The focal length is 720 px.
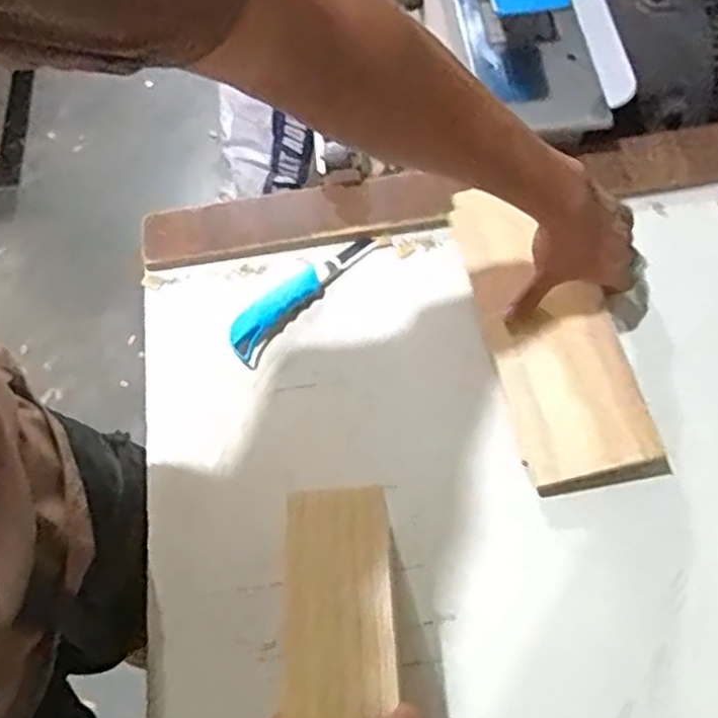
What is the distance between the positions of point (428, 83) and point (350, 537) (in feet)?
1.061

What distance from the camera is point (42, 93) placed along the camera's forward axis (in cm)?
210.9

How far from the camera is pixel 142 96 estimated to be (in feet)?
7.024

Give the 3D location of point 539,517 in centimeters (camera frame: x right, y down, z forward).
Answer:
(16.2, 14.3, 65.2)

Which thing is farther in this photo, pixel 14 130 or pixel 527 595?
pixel 14 130

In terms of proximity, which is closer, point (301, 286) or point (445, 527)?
point (445, 527)

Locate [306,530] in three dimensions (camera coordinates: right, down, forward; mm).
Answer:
(-40, 129, 546)

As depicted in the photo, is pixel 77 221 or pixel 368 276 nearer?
pixel 368 276

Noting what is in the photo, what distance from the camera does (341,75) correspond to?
44.3 cm

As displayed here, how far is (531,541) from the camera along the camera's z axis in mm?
646

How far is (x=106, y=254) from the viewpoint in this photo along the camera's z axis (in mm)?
1975

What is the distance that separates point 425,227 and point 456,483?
289 millimetres

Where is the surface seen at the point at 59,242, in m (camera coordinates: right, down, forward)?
(-0.824, -0.320, 1.974)

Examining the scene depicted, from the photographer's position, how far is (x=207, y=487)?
68.7cm

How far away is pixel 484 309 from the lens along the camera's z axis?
0.725 metres

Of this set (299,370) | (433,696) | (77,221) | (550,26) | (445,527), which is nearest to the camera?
(433,696)

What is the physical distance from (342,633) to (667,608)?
287 millimetres

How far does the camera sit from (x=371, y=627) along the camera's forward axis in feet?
1.688

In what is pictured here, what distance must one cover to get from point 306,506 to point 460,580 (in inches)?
6.83

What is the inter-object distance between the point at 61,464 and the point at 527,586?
1.303ft

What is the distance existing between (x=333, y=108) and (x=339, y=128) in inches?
0.64

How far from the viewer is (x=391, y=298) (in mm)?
771

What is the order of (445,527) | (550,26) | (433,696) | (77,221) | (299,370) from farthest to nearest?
1. (77,221)
2. (550,26)
3. (299,370)
4. (445,527)
5. (433,696)
